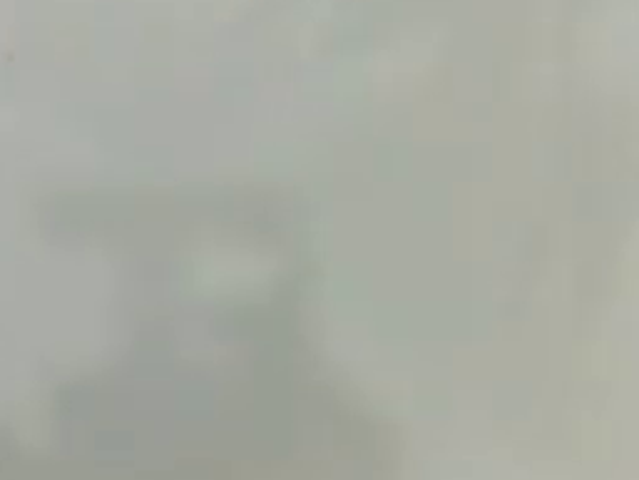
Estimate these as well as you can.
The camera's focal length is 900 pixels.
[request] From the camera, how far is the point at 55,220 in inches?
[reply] 11.7
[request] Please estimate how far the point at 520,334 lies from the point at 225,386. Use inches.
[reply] 4.1
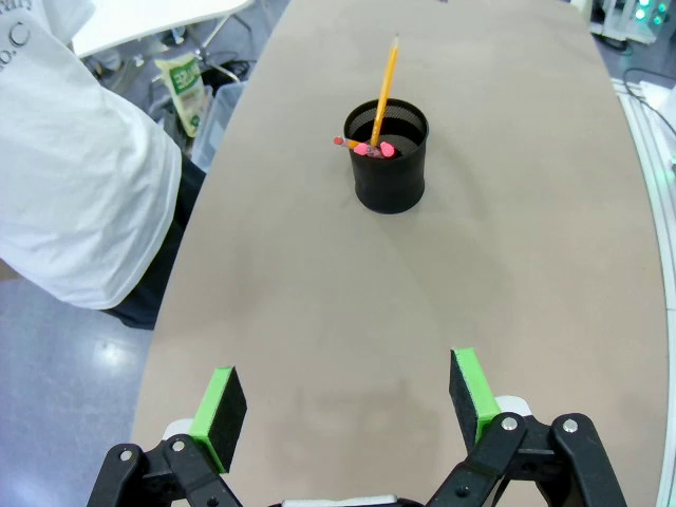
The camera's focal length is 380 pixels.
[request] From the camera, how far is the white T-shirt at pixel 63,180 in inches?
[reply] 16.2
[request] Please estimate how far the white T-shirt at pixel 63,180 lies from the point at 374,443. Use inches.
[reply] 19.6
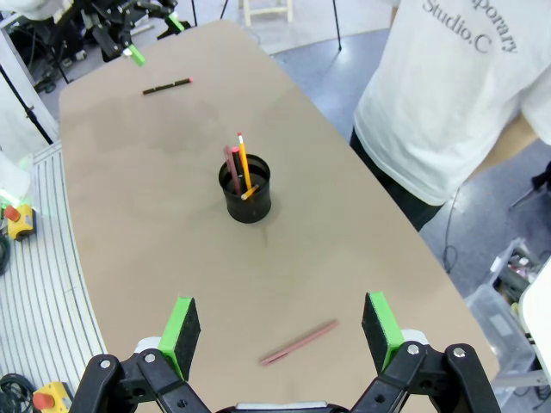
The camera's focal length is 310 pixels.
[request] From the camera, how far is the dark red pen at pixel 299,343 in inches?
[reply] 18.2
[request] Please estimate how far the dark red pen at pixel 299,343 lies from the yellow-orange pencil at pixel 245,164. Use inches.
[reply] 11.6
